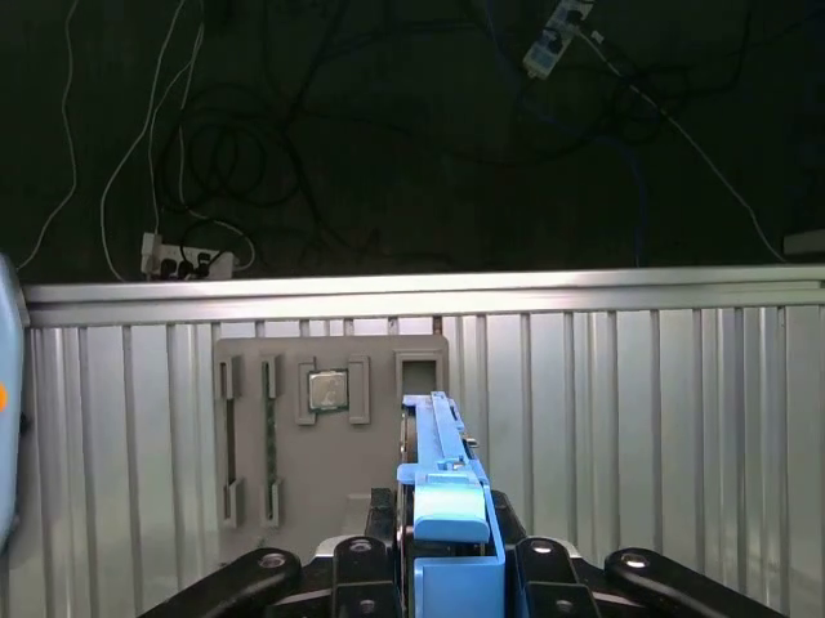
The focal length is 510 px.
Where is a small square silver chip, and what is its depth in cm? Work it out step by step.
Position in the image: (329, 388)
Edges: (308, 390), (347, 390)
Size in the image = 347 - 308 = 39 px
True size ~ 3.3 cm
Depth = focal length * true size / size in the image = 510 * 3.3 / 39 = 43.2 cm
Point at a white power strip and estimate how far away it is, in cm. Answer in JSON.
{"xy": [222, 265], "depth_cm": 127.6}
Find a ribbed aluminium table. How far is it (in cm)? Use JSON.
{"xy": [645, 426], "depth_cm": 46.8}
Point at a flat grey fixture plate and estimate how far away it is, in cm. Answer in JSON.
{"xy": [259, 516], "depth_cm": 44.8}
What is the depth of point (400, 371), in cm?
42.9
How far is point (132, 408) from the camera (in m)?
0.46
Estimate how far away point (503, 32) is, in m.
1.28
